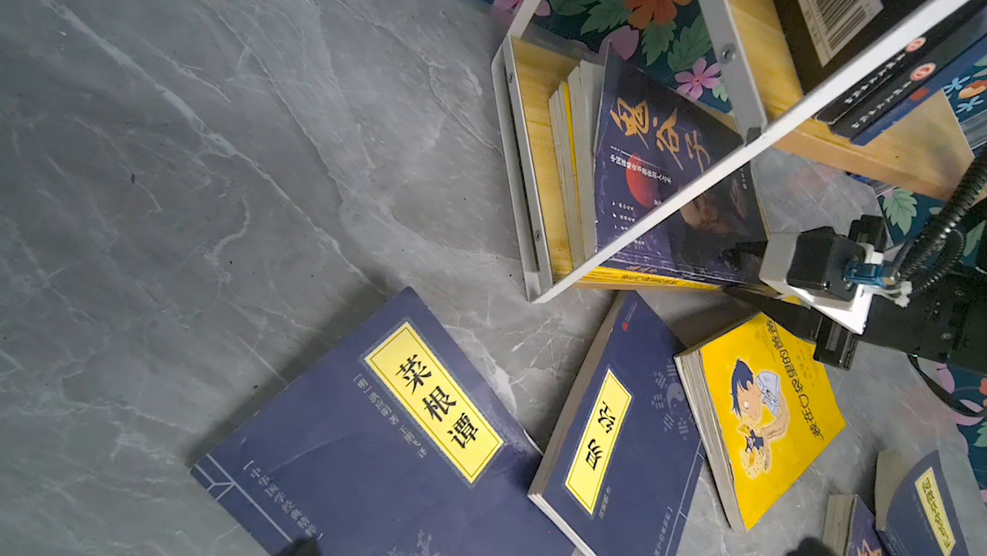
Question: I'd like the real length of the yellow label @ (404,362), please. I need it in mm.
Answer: About 90 millimeters.

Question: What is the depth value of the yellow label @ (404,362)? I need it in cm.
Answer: 27.1 centimeters or so.

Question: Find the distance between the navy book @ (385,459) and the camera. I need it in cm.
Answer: That's 25.6 centimeters.

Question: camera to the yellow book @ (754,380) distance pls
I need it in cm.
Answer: It's 43.2 centimeters away.

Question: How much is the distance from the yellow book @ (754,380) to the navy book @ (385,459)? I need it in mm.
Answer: 323 millimeters or so.

